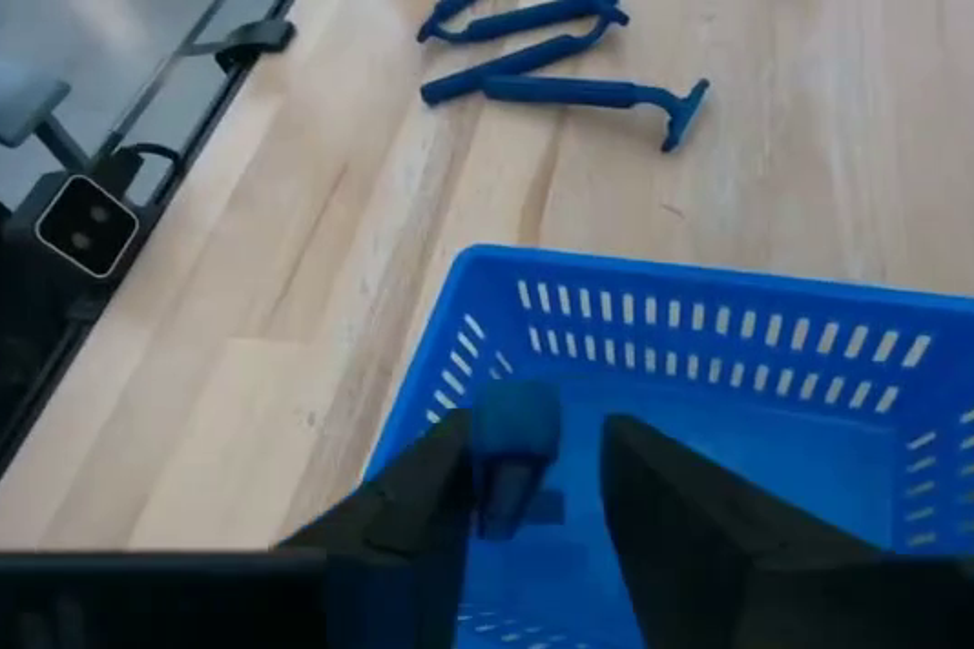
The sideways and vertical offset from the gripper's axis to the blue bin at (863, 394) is 108mm right and 25mm down.
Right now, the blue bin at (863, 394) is 129mm from the gripper tips.
